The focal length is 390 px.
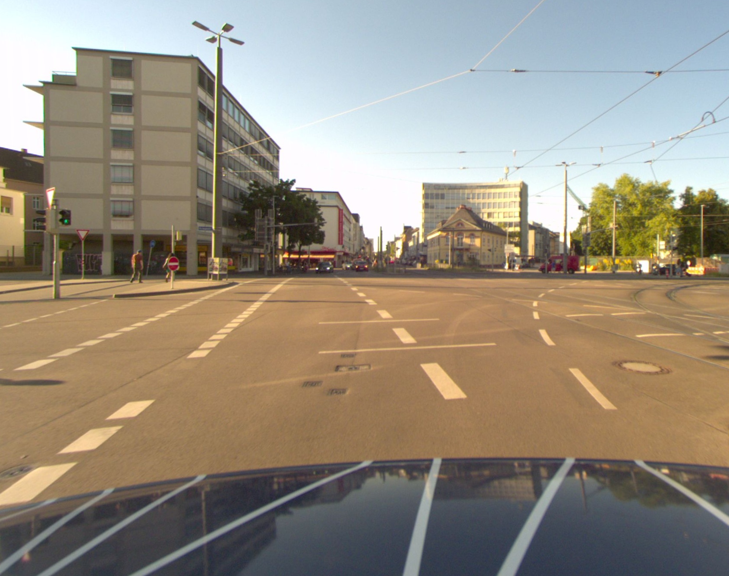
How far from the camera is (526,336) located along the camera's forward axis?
800 cm

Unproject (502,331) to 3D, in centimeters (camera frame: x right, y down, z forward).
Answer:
(322, 100, 865)

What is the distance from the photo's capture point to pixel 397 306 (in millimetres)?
13219

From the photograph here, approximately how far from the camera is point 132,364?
7.26 m

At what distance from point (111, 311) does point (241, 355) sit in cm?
842

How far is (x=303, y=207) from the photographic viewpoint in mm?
49008

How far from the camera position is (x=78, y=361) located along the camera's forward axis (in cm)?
762

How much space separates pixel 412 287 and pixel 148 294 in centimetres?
1178

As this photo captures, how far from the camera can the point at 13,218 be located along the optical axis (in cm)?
5064

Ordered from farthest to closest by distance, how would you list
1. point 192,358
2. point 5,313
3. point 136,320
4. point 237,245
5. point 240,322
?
point 237,245 → point 5,313 → point 136,320 → point 240,322 → point 192,358

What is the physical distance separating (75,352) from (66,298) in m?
10.6

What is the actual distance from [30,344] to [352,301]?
27.4 feet

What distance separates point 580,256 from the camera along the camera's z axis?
158 ft

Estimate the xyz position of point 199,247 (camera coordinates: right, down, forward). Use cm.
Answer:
(-1545, -416, 4212)

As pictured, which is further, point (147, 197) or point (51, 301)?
point (147, 197)

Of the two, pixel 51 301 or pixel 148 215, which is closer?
pixel 51 301

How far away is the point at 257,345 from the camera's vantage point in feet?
26.7

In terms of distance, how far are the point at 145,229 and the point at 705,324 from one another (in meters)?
41.1

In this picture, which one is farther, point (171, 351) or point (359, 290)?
point (359, 290)

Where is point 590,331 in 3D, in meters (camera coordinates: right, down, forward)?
(5.28, 1.04, 8.36)

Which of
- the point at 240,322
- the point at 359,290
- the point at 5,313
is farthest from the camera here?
the point at 359,290

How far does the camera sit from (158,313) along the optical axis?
1300cm

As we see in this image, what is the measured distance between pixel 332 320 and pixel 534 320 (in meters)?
5.42
